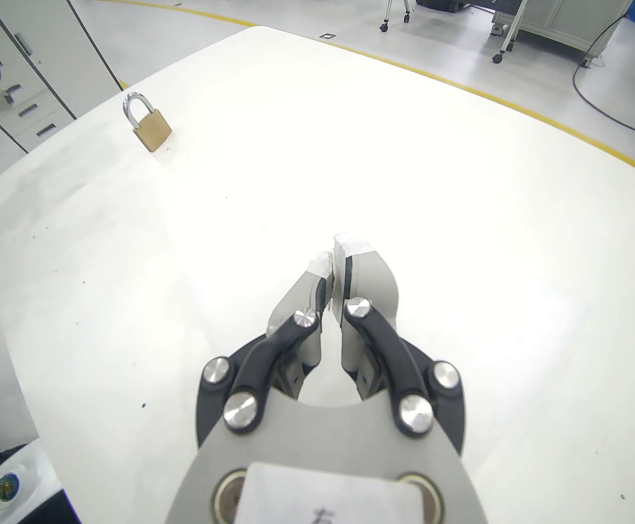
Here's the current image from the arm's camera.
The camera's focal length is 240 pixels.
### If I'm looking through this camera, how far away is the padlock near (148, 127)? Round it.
0.29 m, roughly.

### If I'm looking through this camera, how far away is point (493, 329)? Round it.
0.18 m, roughly.

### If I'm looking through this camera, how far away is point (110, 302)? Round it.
0.20 m, roughly.

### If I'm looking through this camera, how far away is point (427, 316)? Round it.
0.19 m, roughly.

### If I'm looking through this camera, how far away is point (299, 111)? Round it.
0.32 m, roughly.

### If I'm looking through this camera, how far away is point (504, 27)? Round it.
2.09 m, roughly.

